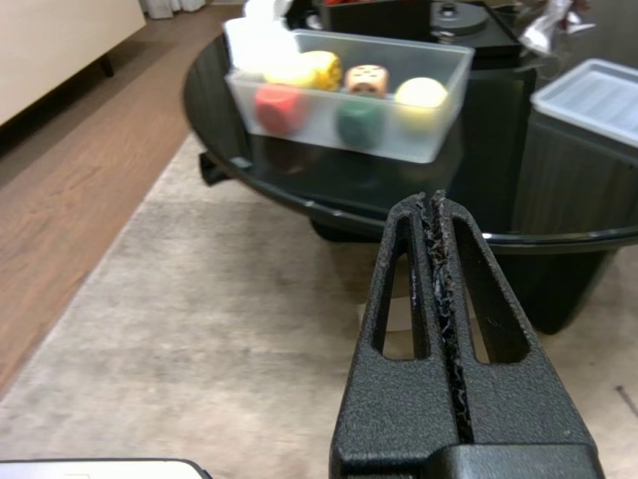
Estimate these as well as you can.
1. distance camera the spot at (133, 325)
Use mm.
985 millimetres
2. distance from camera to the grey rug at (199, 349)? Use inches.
36.3 inches
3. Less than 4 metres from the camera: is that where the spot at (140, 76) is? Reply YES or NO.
YES
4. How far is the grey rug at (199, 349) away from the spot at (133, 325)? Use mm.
151 millimetres
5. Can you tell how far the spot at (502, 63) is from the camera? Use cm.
73.7 centimetres
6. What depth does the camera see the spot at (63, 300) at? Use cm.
106.1 centimetres
